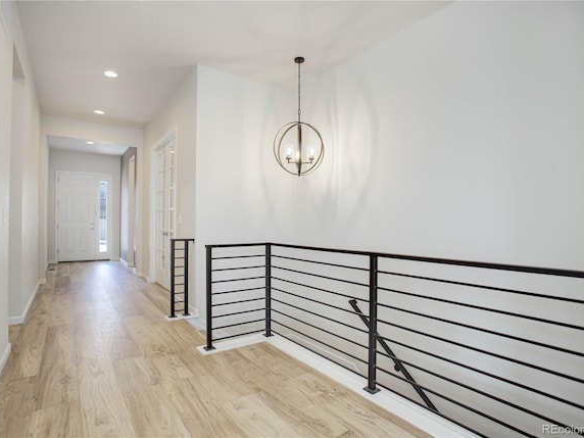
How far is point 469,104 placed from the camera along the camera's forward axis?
2.56m

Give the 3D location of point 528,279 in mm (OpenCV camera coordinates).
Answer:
(1543, 393, 2209)

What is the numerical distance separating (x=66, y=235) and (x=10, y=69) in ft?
20.4

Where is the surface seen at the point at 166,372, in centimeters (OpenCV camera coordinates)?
(-87, 106, 226)

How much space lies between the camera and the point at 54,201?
7301 mm

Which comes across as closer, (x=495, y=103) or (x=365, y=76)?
(x=495, y=103)

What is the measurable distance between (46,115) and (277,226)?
433cm

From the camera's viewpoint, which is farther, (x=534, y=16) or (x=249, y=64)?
(x=249, y=64)

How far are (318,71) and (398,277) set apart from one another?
8.08 ft

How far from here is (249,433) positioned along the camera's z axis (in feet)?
5.50

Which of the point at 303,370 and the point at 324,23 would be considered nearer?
the point at 303,370

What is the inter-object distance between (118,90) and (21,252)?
2.31 meters

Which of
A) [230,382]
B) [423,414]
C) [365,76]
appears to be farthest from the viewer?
[365,76]

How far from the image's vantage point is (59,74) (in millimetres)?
3759

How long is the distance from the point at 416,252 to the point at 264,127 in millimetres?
2355

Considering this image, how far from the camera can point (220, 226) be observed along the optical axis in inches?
147

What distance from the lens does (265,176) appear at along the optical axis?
411cm

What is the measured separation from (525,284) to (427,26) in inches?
85.9

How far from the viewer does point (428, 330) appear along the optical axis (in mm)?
2790

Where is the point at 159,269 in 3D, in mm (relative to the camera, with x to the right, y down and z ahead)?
(-2091, 788, 5143)

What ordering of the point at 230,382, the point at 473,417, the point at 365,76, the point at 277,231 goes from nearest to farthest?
the point at 230,382, the point at 473,417, the point at 365,76, the point at 277,231

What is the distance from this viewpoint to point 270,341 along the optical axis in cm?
284

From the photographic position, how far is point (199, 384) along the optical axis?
212cm
